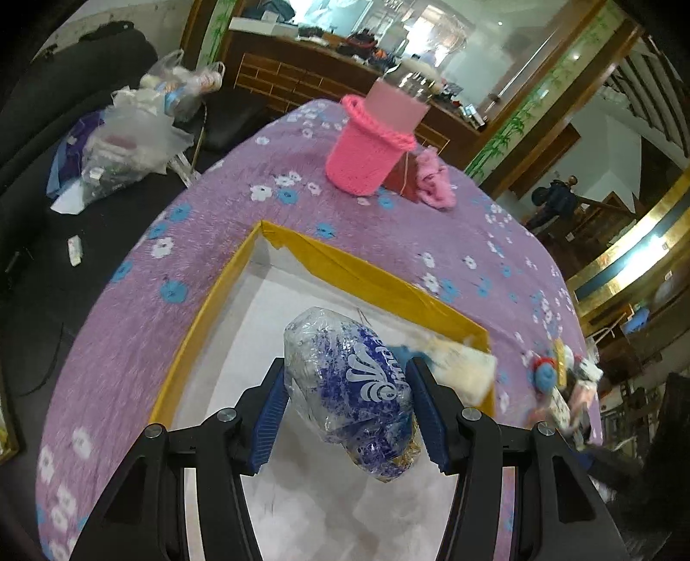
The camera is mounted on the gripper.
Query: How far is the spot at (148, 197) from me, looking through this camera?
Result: Close to 54.3 cm.
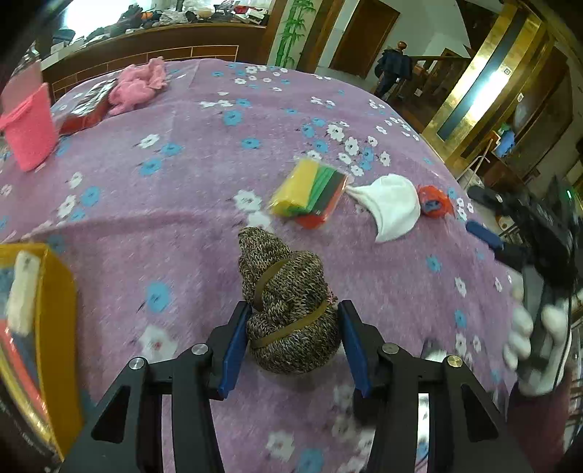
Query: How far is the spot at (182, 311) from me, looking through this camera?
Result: Close to 10.8 cm.
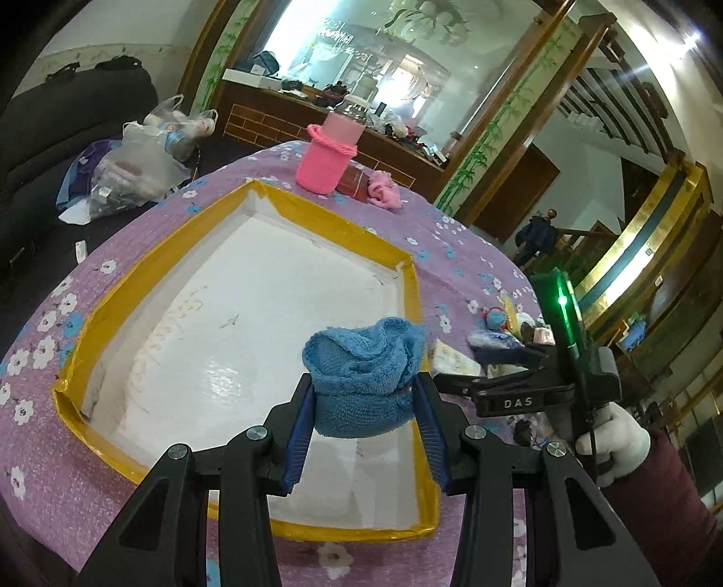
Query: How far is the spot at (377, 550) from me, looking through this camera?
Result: Close to 13.1 cm.
